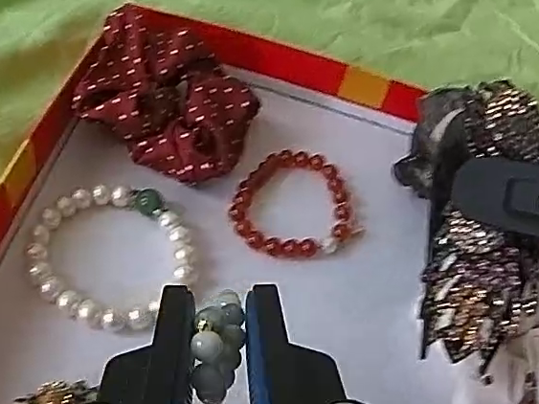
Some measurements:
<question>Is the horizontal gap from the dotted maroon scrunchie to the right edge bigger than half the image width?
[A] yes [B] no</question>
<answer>A</answer>
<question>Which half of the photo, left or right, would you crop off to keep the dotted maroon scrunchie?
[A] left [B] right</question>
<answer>B</answer>
